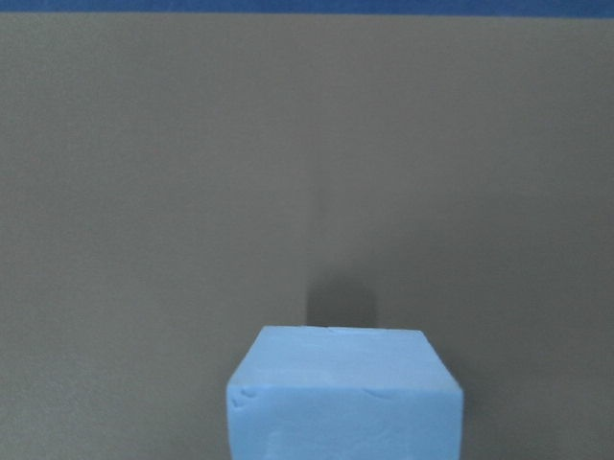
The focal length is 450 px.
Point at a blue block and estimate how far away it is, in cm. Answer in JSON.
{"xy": [317, 393], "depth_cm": 11.9}
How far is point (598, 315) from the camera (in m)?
0.189
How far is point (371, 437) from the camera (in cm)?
11.7
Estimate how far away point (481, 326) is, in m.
0.192
